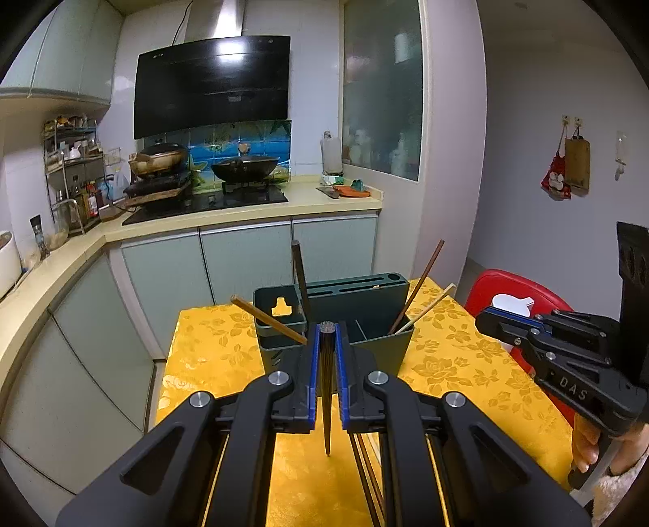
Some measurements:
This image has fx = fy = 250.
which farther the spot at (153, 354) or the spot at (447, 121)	the spot at (153, 354)
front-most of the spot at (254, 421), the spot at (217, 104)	the spot at (254, 421)
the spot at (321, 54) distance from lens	108.7 cm
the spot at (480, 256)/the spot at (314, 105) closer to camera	the spot at (314, 105)
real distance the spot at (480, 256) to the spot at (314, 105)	192.5 cm
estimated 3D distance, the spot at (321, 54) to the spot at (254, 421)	168.4 cm
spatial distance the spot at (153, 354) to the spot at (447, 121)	167.4 cm
